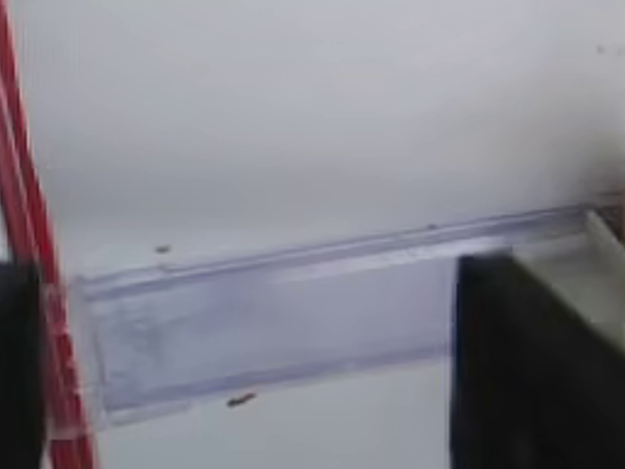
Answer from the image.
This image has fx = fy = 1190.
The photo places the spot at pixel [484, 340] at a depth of 4in.
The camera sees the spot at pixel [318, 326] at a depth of 12in.
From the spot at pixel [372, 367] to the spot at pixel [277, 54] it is 3in.
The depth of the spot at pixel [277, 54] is 11in.
